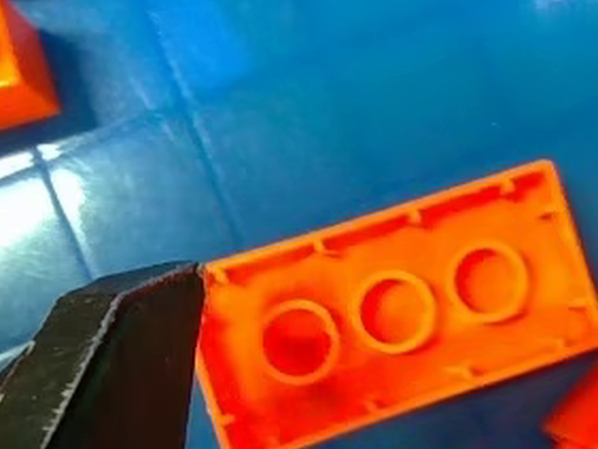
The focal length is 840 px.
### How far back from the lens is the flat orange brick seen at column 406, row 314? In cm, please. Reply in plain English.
The camera is separated from the flat orange brick seen at column 406, row 314 by 12.7cm.

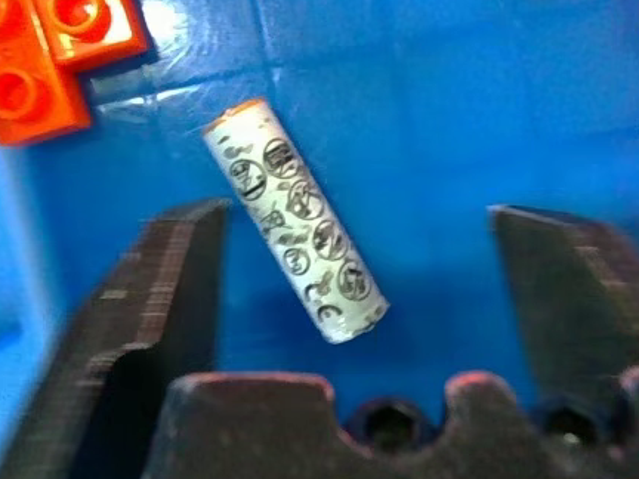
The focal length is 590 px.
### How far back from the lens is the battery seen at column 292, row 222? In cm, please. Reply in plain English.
The camera is separated from the battery seen at column 292, row 222 by 11.3cm.

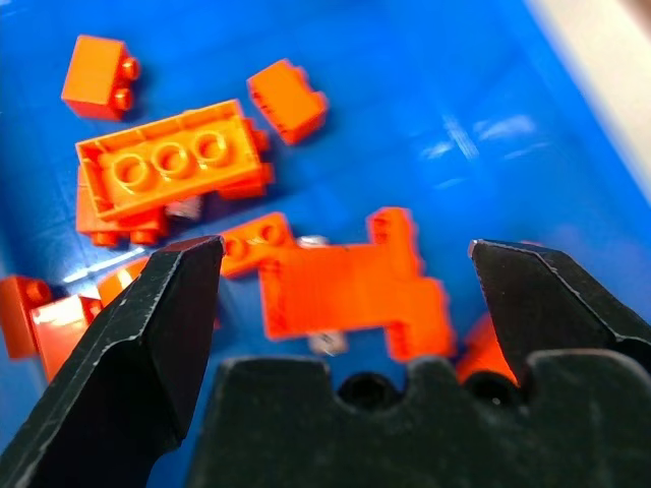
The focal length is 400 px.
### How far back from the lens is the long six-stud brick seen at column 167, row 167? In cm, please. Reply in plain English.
The camera is separated from the long six-stud brick seen at column 167, row 167 by 14.5cm.

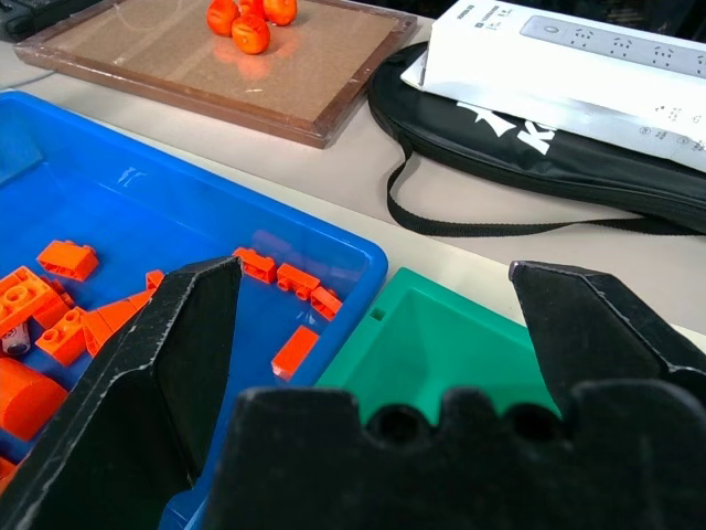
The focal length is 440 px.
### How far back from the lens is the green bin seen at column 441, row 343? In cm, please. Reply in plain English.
The camera is separated from the green bin seen at column 441, row 343 by 20.8cm.

